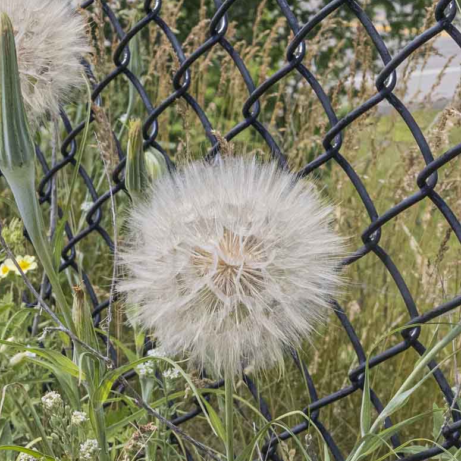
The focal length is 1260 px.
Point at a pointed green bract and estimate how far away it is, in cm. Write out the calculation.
Location: (18, 150)
Endpoints: (2, 16), (68, 322)
Span in the image = √((68 - 2)² + (322 - 16)²) = 313 px
Actual span ≈ 13.3 cm
Distance from the camera = focal length × actual span / span in the image = 1260 × 13.3 / 313 = 53.5 cm
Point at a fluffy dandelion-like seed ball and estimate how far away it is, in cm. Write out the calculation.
Location: (231, 263)
Endpoints: (125, 294), (334, 233)
Span in the image = √((334 - 125)² + (294 - 233)²) = 218 px
Actual span ≈ 9.3 cm
Distance from the camera = focal length × actual span / span in the image = 1260 × 9.3 / 218 = 53.8 cm
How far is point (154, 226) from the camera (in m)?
0.554
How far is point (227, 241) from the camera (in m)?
0.537
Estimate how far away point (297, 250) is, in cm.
54.0
